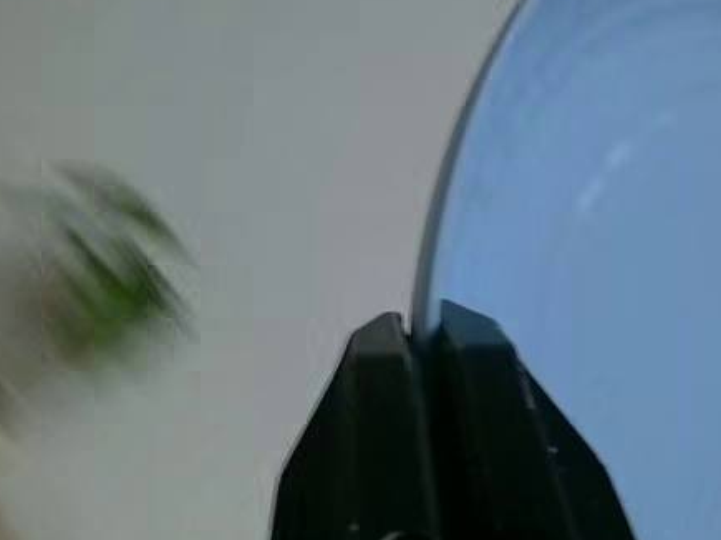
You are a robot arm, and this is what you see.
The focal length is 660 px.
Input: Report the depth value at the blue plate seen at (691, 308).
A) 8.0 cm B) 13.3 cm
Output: B) 13.3 cm
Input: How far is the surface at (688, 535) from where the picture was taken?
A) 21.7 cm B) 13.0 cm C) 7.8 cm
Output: B) 13.0 cm
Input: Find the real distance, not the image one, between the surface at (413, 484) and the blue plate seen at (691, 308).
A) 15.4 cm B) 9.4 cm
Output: B) 9.4 cm
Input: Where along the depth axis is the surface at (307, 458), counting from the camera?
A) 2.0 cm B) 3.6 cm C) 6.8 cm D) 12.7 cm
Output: C) 6.8 cm
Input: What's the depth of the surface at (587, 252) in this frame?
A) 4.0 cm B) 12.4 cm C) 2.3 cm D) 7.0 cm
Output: B) 12.4 cm
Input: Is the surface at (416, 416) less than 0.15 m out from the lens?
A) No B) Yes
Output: B) Yes
